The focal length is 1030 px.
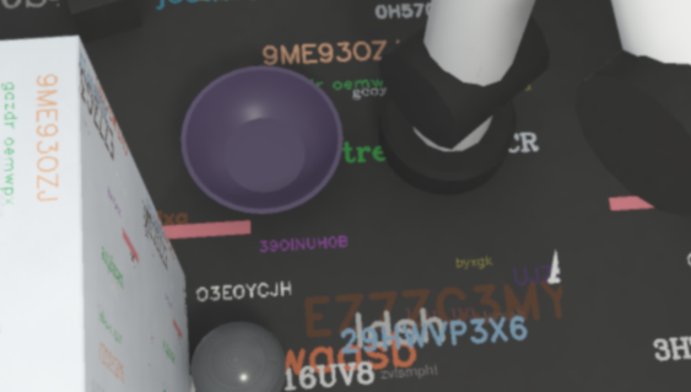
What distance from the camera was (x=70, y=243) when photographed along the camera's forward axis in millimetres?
346

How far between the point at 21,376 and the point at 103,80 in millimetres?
414

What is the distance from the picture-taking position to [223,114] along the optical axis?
69.7 cm

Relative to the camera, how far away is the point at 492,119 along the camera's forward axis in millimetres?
676

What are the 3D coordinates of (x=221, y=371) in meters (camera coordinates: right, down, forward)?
(-0.071, 0.101, 0.594)

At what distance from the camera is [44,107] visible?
14.28 inches

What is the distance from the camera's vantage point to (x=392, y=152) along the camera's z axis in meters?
0.67

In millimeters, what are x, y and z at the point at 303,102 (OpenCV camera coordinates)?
(-28, -63, 696)

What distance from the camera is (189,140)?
26.51 inches

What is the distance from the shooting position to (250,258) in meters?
0.68

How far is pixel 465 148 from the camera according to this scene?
26.25 inches

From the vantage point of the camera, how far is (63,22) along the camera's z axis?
731mm

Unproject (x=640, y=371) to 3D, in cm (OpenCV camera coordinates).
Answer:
(19.1, 11.4, 65.5)
